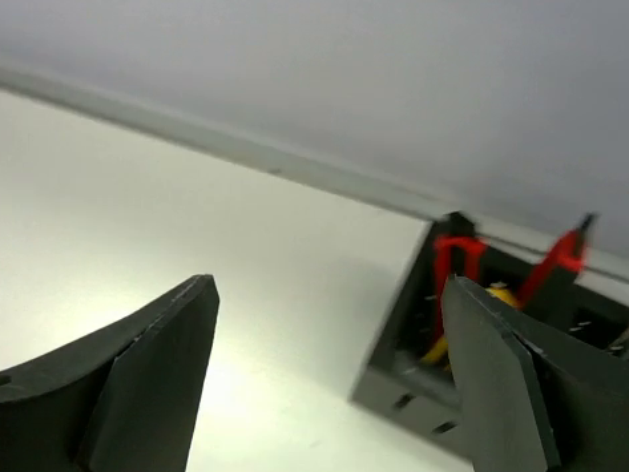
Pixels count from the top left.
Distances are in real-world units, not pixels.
How far is point column 605, row 124 located from point column 279, row 246?
Answer: 27.7 cm
dist point column 448, row 146 to point column 63, row 376?
Answer: 41.1 cm
Please report the distance between the lens and point column 225, row 259.
Answer: 46.4 cm
